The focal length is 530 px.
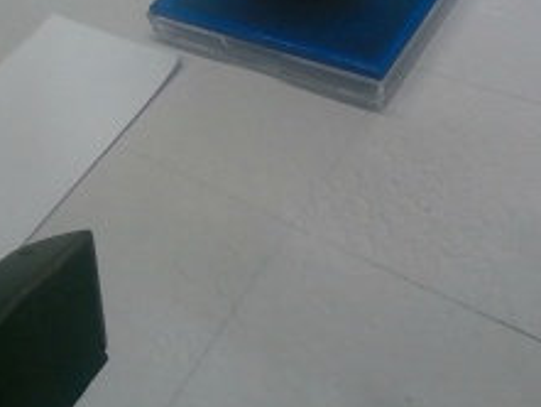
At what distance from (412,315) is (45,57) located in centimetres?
24.2

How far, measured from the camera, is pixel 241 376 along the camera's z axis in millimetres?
179

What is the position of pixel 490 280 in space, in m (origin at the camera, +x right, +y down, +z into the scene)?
(0.075, 0.026, 0.174)

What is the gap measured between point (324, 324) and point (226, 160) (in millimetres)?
86

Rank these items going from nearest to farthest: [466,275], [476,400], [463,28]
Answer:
[476,400] → [466,275] → [463,28]

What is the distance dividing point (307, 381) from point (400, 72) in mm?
132

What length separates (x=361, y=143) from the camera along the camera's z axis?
21.8 centimetres

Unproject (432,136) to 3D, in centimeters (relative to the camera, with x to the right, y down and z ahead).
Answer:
(6.6, -2.7, 21.1)

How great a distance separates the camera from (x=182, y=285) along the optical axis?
0.20m

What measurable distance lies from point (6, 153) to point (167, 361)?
144 mm

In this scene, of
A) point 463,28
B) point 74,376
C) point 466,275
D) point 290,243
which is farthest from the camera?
point 463,28

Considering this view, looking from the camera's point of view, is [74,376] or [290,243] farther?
[290,243]

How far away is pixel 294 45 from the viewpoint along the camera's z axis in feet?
0.77

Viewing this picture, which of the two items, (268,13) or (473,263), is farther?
(268,13)

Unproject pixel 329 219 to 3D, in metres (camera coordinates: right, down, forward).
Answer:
(0.023, 0.006, 0.203)

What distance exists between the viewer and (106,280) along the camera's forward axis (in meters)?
0.21

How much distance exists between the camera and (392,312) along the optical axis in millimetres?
177

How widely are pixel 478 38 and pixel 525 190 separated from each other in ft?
0.27

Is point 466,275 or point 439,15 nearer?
point 466,275

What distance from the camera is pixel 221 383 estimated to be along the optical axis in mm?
180

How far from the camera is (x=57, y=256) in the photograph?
3.23 inches

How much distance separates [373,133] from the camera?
0.718ft

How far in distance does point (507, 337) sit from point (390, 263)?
4.6cm
